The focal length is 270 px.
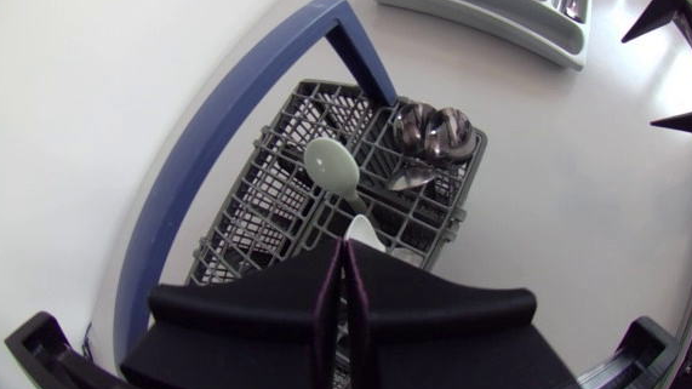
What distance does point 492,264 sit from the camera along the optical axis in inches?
8.83

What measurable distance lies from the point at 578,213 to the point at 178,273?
0.516m

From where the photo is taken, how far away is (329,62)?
0.368 meters

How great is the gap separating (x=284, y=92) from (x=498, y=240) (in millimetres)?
340

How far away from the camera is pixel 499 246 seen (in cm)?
22.6

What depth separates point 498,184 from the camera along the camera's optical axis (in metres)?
0.243

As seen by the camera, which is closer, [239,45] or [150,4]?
[150,4]

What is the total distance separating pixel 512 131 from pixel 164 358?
31.7 cm

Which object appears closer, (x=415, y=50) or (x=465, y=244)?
(x=465, y=244)

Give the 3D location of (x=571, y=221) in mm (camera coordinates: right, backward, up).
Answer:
(223, -204, -31)

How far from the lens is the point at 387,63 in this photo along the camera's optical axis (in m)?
0.332

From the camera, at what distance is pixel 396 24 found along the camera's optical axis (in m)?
0.350

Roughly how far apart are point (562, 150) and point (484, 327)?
286 mm

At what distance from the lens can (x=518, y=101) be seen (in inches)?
10.11

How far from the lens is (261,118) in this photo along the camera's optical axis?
14.85 inches

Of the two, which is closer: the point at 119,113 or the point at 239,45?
the point at 119,113

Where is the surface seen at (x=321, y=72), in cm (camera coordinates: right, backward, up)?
(-3.5, -36.6, 17.5)
